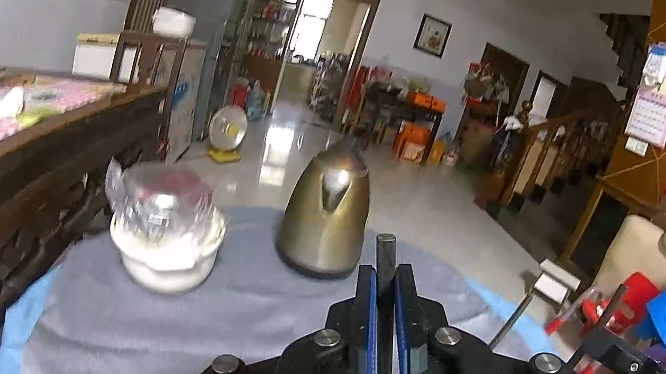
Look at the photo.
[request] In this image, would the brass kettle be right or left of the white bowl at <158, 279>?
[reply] right
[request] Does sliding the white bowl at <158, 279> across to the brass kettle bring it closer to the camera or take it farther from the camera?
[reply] farther
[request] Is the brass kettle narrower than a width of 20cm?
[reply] yes
